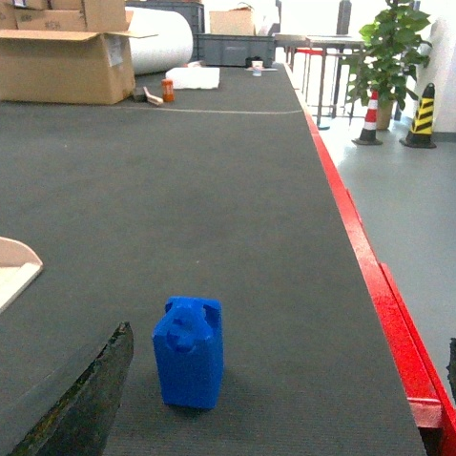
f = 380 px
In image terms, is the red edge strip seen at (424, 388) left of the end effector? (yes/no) No
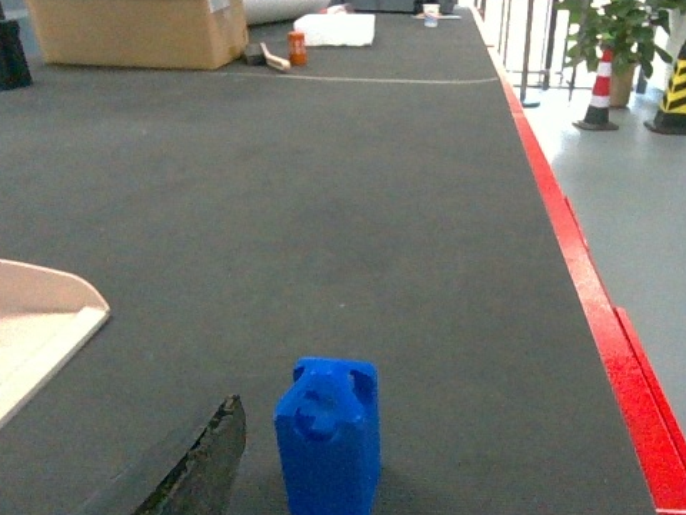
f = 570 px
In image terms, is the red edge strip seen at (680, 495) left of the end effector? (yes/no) No
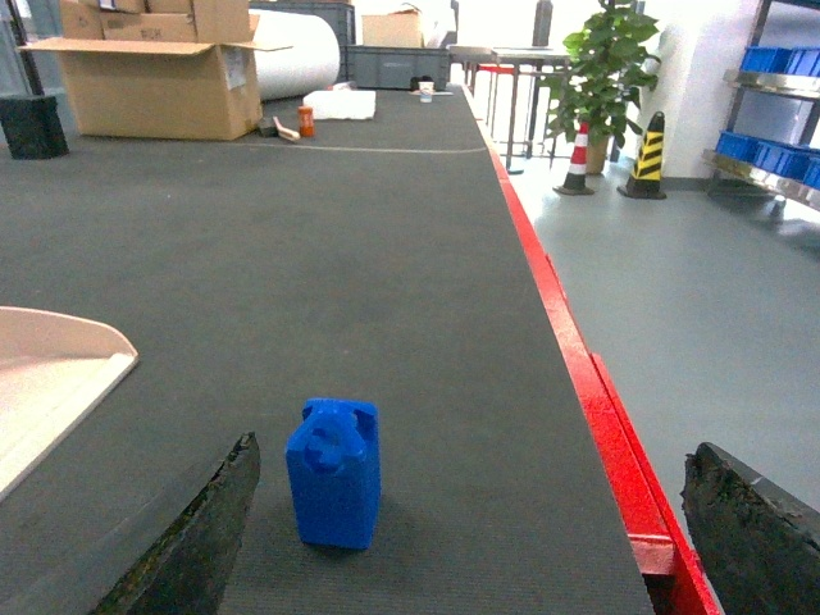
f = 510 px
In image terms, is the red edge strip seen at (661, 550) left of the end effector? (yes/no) No
